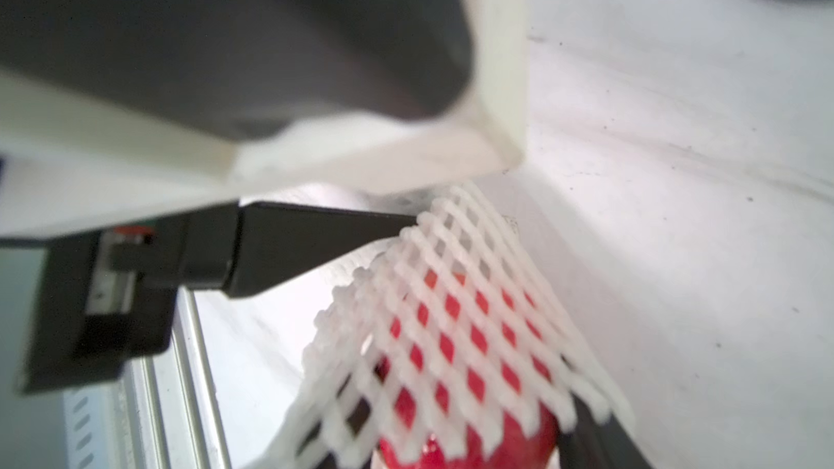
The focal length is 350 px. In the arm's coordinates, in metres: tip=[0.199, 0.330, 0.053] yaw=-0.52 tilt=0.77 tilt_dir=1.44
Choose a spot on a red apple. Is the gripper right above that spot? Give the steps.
Red apple: pixel (464, 467)
Spot straight below the gripper: (507, 352)
Error right in the picture ≈ 0.006 m, after correcting for the viewing angle (in raw pixels, the point is left of the landing spot)
Error up in the picture ≈ -0.012 m
Picture right, in the arm's axes = (cos(yaw), sin(yaw)) = (cos(-0.52), sin(-0.52)) = (0.868, -0.497)
Picture up, in the arm's axes = (-sin(yaw), cos(yaw)) = (0.497, 0.868)
Move = error right · picture right + error up · picture up = 0.006 · (0.868, -0.497) + (-0.012) · (0.497, 0.868) = (-0.001, -0.013) m
New position = tip + move = (0.199, 0.330) + (-0.001, -0.013) = (0.198, 0.317) m
Distance to move = √((-0.001)² + (-0.013)²) = 0.013 m
Lined up (within 0.02 m)? 0.013 < 0.02, so yes
